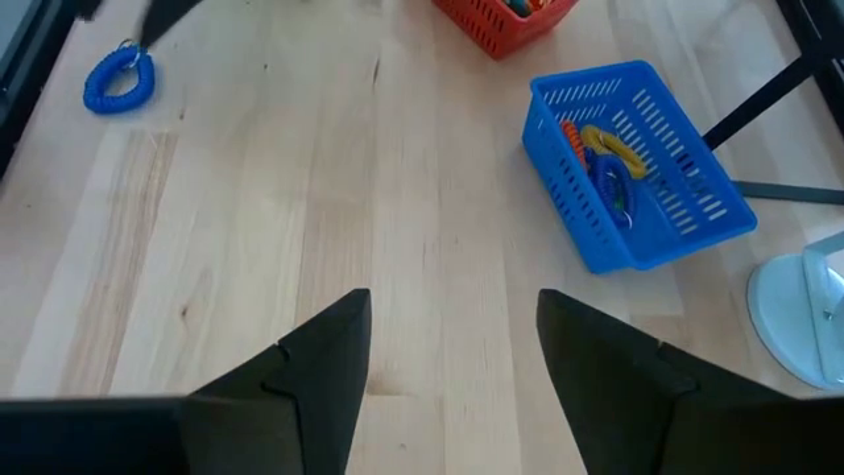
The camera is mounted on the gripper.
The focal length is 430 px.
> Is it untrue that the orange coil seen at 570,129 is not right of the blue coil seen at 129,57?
Yes
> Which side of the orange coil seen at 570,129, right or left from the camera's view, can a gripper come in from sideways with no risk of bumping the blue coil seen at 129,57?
Right
